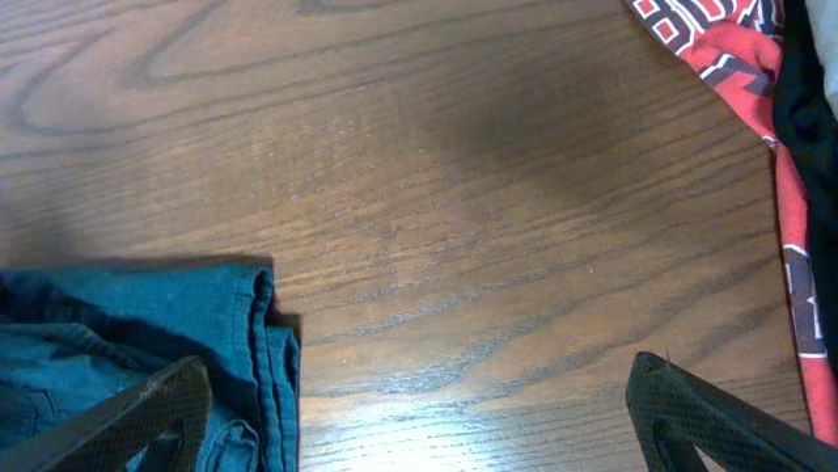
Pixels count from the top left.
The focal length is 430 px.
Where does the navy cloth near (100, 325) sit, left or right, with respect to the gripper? left
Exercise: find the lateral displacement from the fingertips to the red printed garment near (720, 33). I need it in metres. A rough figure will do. right by 0.14
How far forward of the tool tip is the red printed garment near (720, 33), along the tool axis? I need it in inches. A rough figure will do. 6
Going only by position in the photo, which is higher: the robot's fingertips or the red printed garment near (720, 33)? the red printed garment near (720, 33)
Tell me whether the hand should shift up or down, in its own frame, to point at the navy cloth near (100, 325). down
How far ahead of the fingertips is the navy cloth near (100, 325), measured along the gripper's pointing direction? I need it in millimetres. 146
